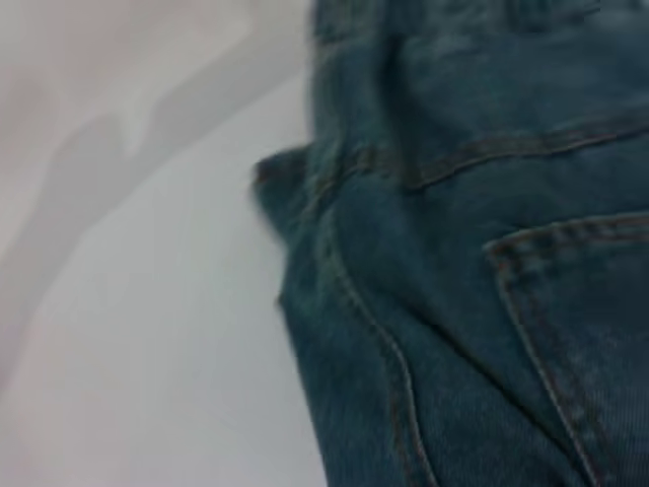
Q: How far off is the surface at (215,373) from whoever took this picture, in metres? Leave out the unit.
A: 0.30
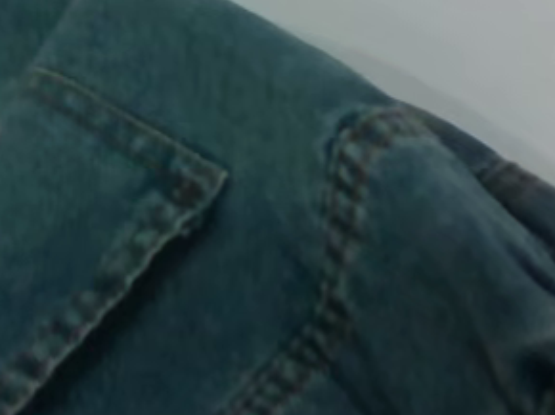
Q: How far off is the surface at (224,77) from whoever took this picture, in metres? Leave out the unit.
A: 0.30
